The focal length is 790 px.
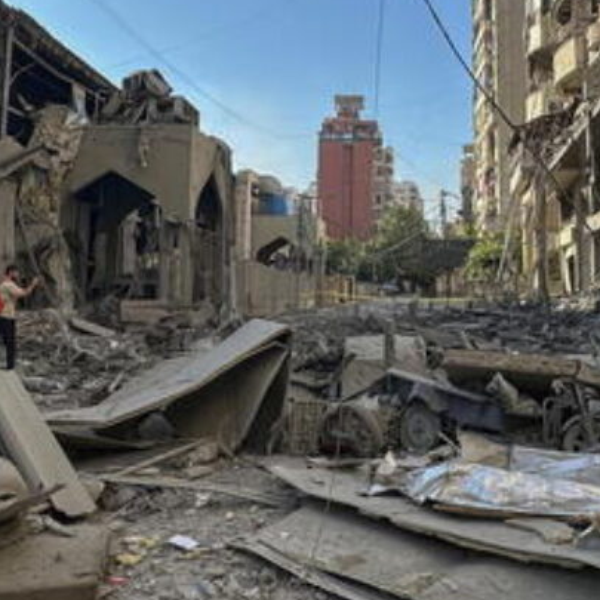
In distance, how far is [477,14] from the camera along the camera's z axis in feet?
198

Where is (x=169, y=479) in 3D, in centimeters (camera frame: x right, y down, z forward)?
(-87, 120, 563)

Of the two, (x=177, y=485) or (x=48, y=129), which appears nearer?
(x=177, y=485)

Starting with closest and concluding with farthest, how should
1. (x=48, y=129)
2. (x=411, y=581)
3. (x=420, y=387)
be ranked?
(x=411, y=581) < (x=420, y=387) < (x=48, y=129)

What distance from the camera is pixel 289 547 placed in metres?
4.28

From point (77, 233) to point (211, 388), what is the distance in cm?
1509

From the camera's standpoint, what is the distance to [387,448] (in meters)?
6.29

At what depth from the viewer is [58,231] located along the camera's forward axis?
17255 millimetres

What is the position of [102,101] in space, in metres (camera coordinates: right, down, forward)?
(-5.41, -5.52, 22.14)

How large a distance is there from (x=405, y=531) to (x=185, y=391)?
2.15m

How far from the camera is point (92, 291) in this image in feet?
71.9

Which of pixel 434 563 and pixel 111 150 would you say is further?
pixel 111 150

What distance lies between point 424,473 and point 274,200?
37.0 meters

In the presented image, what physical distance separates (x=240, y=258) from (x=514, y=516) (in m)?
26.5

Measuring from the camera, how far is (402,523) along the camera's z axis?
4173 millimetres

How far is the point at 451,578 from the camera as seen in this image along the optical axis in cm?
372

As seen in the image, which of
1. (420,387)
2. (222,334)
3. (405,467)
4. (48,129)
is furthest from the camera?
(48,129)

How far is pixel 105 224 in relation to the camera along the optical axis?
888 inches

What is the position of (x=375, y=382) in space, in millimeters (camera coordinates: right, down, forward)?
(716, 762, 7455)

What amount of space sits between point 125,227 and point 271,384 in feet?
58.7

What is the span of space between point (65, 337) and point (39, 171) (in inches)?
157

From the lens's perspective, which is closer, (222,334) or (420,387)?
(420,387)

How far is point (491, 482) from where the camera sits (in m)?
4.33
